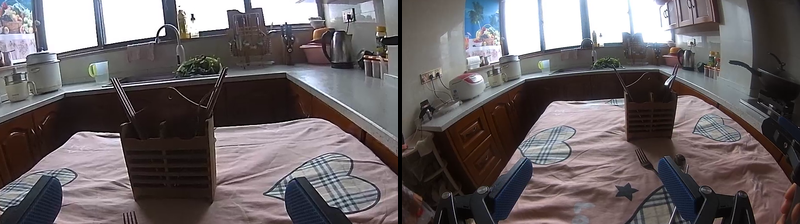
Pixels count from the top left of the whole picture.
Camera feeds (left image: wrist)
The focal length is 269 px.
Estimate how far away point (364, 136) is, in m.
0.551
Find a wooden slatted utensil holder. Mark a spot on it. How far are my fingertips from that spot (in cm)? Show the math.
Where the fingertips would meet: pixel (174, 173), depth: about 12.9 cm
Wooden slatted utensil holder: pixel (171, 165), depth: about 42.5 cm
Forward = object depth - fingertip depth = 42.5 - 12.9 = 29.6 cm
Right of the fingertips: about -0.1 cm
Down from the fingertips: about 7.1 cm
Distance = sqrt(forward^2 + right^2 + down^2) = sqrt(29.6^2 + (-0.1)^2 + 7.1^2) = 30.4 cm
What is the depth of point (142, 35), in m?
2.340
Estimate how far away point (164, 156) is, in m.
0.424
